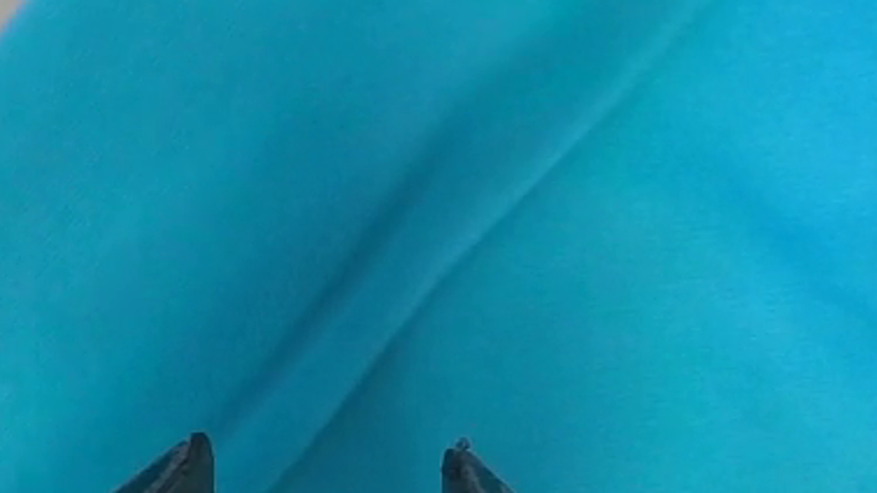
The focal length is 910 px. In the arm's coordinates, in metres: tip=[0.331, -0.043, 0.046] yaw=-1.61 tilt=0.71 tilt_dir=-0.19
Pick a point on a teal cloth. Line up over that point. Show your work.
Teal cloth: at (640, 143)
Going straight down, the gripper lands at: (312, 416)
Error right in the picture ≈ 0.066 m
Error up in the picture ≈ 0.055 m
Picture right, in the arm's axes = (cos(yaw), sin(yaw)) = (cos(-1.61), sin(-1.61)) = (-0.039, -0.999)
Picture up, in the arm's axes = (-sin(yaw), cos(yaw)) = (0.999, -0.039)
Move = error right × picture right + error up × picture up = 0.066 × (-0.039, -0.999) + 0.055 × (0.999, -0.039) = (0.052, -0.068) m
Goal = tip + move = (0.331, -0.043) + (0.052, -0.068) = (0.383, -0.111) m
Length of the move = √(0.052² + (-0.068)²) = 0.086 m
Lined up already (within 0.02 m)? 0.086 ≥ 0.02, so no
